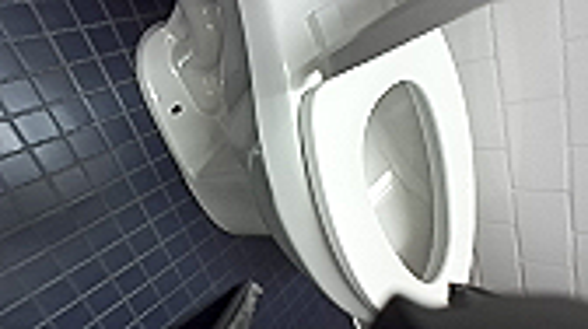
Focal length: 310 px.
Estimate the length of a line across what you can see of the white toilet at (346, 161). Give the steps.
Real span ≈ 51.3 cm
Edge pixels: (180, 161), (470, 161)
Apparent span = 470 − 180 = 290 px
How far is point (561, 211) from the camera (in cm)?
50.9
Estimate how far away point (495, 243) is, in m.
0.598
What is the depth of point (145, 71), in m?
0.579
